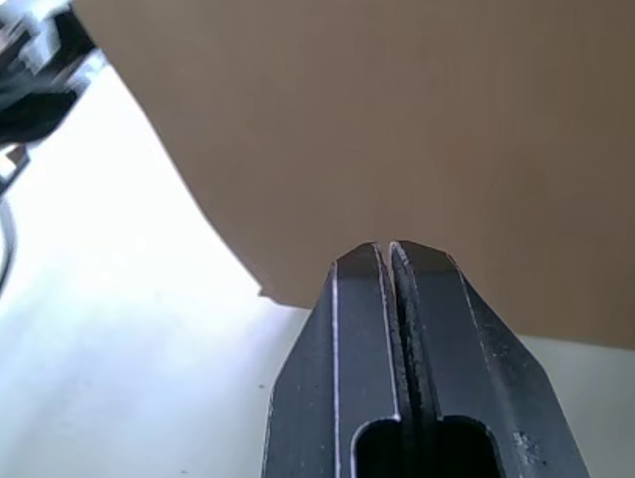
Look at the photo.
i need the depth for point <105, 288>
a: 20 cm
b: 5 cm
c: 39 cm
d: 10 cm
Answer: c
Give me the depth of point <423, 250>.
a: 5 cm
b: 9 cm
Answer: b
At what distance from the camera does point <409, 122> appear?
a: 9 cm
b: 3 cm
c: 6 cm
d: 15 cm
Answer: d
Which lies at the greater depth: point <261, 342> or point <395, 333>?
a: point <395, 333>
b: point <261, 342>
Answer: b
